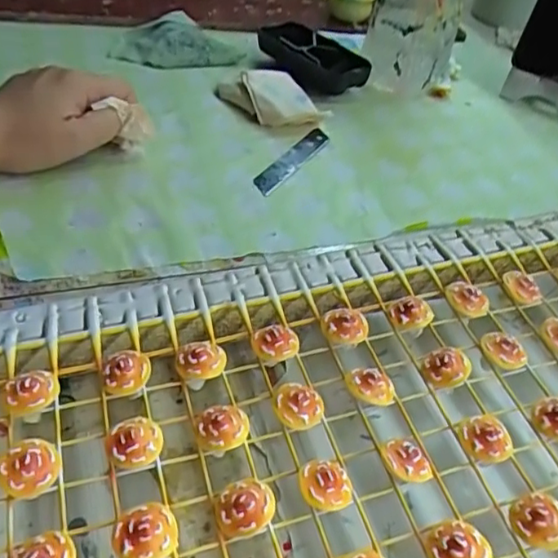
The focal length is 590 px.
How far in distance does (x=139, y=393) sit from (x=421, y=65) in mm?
404

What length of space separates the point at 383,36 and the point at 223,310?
350mm

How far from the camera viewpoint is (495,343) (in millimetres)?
253

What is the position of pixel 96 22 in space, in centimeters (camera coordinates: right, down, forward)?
(-17.0, -24.0, 55.4)

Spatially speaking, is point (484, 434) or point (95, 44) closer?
point (484, 434)

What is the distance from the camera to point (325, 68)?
0.504 meters

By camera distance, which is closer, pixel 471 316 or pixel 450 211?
pixel 471 316

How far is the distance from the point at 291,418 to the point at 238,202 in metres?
0.195

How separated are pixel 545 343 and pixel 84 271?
0.756ft

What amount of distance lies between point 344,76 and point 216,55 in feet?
0.388

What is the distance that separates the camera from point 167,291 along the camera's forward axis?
0.874ft

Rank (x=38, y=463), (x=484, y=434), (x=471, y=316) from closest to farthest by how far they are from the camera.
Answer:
(x=38, y=463) < (x=484, y=434) < (x=471, y=316)

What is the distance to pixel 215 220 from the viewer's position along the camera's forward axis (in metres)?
0.365

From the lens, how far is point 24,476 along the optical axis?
0.631 feet

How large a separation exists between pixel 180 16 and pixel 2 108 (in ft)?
0.889

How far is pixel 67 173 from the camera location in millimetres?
376

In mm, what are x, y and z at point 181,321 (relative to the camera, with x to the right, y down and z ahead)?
(-43, 18, 260)

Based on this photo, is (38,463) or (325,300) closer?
(38,463)

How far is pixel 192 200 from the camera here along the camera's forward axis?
376 mm

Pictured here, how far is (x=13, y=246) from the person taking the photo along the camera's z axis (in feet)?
1.044

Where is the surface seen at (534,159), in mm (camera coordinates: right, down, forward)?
(206, -96, 478)

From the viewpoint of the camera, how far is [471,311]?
269mm

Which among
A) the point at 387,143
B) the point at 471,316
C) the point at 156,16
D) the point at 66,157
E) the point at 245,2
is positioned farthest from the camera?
the point at 245,2
